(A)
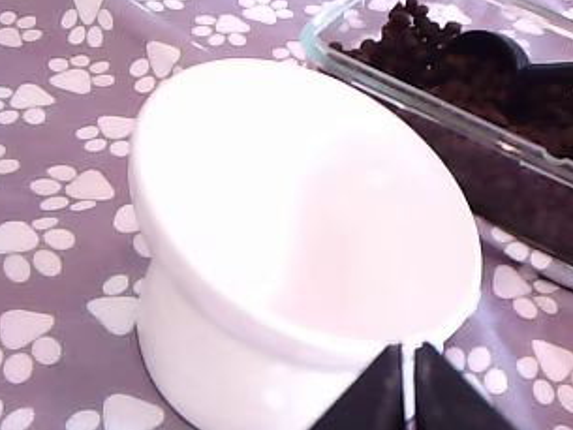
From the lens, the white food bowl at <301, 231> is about 13 in away.
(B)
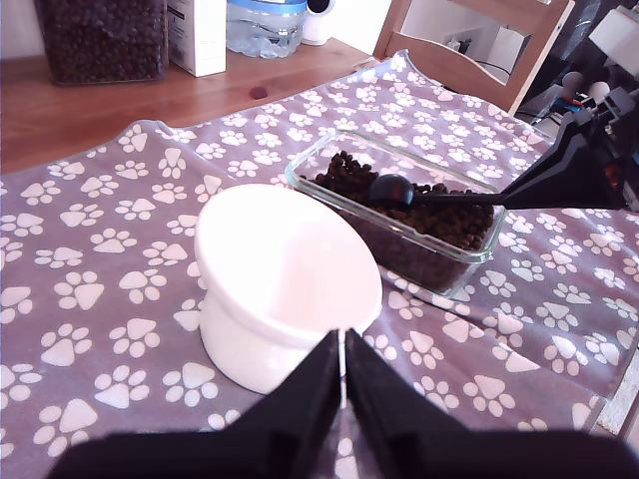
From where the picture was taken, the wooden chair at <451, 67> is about 32 in away.
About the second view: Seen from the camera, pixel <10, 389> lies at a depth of 11 in.
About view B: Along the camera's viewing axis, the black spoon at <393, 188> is 16 in out.
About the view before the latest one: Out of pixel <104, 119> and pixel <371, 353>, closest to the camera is pixel <371, 353>.
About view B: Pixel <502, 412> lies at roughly 12 in from the camera.
